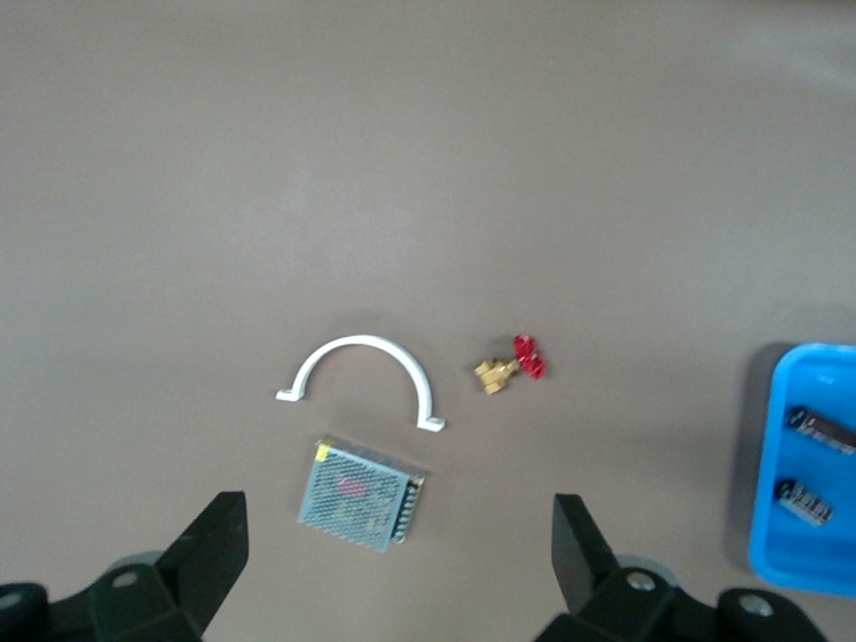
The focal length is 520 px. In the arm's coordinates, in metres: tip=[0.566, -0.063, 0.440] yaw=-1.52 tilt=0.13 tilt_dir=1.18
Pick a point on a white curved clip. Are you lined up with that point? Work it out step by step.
White curved clip: pixel (425, 421)
Going straight down, the gripper lands at: (469, 366)
Error right in the picture ≈ -0.050 m
Error up in the picture ≈ -0.061 m
Picture right, in the arm's axes = (cos(yaw), sin(yaw)) = (cos(-1.52), sin(-1.52)) = (0.051, -0.999)
Picture up, in the arm's axes = (-sin(yaw), cos(yaw)) = (0.999, 0.051)
Move = error right · picture right + error up · picture up = -0.050 · (0.051, -0.999) + (-0.061) · (0.999, 0.051) = (-0.063, 0.047) m
Goal = tip + move = (0.566, -0.063) + (-0.063, 0.047) = (0.503, -0.016) m
Length of the move = √((-0.063)² + 0.047²) = 0.079 m
Lined up (within 0.02 m)? 0.079 ≥ 0.02, so no
